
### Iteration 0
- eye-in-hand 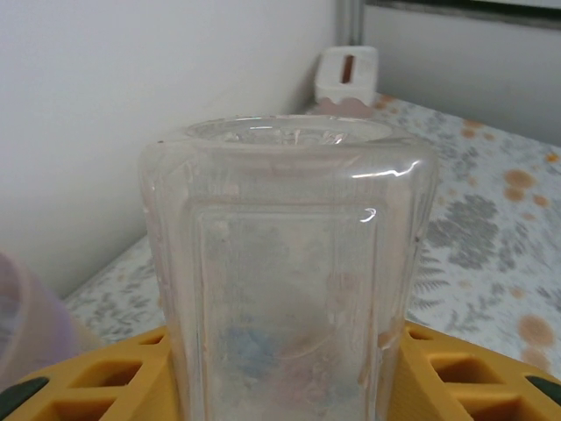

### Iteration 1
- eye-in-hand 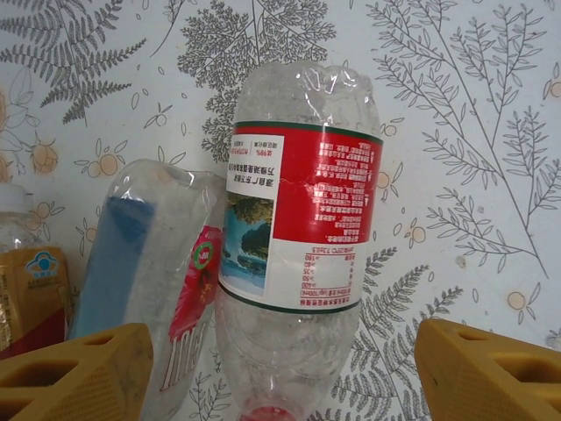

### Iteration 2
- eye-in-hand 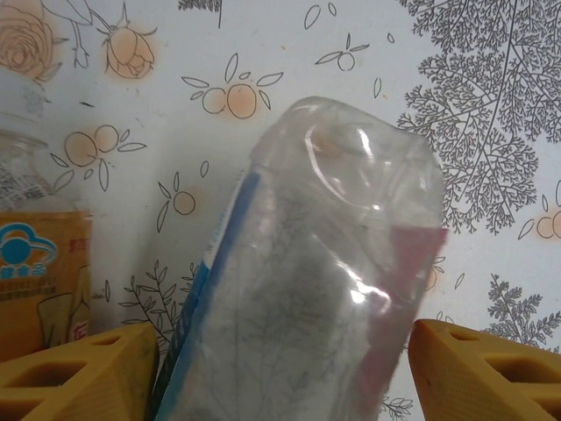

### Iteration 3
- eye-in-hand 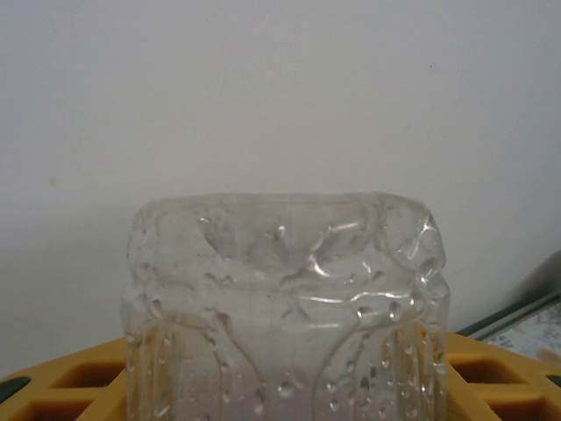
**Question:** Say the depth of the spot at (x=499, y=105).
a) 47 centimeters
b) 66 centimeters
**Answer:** a

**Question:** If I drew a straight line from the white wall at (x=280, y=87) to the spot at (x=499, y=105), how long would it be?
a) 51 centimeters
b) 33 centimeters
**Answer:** b

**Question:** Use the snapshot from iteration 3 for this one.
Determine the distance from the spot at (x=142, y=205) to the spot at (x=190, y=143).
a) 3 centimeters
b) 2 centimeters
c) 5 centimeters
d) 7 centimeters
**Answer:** d

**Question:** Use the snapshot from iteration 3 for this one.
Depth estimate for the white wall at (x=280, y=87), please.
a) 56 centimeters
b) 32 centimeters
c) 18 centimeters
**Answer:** b

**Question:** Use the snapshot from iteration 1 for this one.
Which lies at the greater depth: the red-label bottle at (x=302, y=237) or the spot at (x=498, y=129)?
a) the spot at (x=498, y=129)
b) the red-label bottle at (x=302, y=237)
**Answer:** a

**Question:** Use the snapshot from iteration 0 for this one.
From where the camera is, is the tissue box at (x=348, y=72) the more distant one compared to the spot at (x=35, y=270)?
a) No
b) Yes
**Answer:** b

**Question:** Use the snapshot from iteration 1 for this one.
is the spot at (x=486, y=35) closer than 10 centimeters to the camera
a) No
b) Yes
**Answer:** a

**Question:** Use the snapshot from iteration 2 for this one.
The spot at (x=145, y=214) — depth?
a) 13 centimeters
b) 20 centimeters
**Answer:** a

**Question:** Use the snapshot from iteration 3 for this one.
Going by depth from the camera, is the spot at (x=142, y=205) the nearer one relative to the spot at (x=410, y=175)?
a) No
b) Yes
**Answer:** b

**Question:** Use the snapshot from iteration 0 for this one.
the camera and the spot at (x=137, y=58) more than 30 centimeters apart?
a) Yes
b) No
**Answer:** a

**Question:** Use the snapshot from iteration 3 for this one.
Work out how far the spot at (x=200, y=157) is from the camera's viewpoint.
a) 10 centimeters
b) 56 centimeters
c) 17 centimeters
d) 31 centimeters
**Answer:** d

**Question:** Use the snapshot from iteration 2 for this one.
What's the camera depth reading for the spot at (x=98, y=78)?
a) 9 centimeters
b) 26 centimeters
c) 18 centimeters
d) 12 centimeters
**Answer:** d

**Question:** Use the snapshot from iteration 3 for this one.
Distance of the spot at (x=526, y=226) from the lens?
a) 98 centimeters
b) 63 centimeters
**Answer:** b

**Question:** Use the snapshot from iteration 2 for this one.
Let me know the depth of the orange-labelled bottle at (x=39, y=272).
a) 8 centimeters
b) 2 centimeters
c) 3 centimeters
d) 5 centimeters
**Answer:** a

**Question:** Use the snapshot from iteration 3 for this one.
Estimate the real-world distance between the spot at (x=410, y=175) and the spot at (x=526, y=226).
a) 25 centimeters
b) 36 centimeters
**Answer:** b

